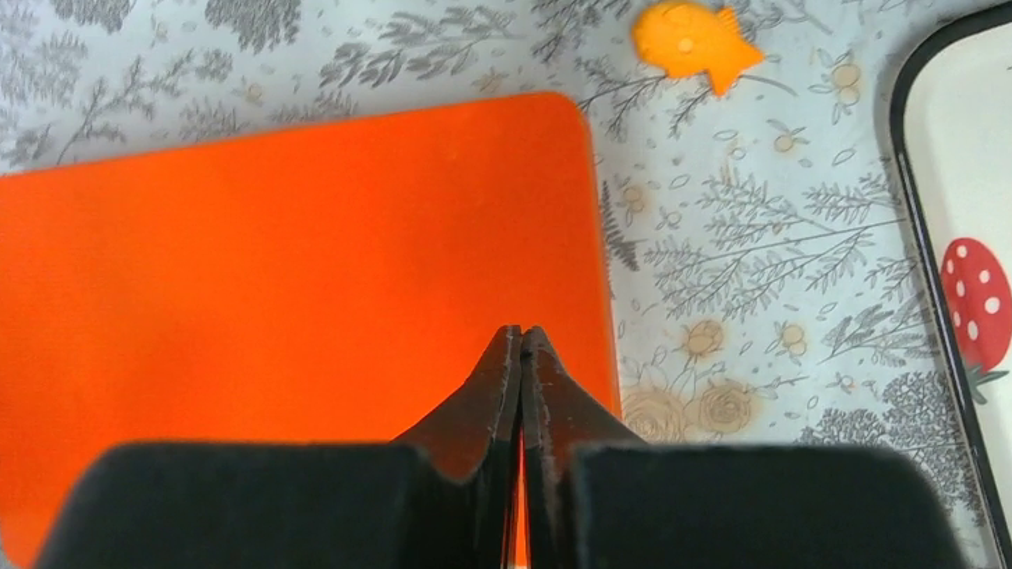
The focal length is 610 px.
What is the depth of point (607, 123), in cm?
30.9
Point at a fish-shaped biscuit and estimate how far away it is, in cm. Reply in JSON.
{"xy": [690, 42], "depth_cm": 28.9}
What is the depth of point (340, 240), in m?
0.263
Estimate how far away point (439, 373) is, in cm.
26.7
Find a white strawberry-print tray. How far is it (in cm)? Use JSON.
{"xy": [1001, 98], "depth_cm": 28.5}
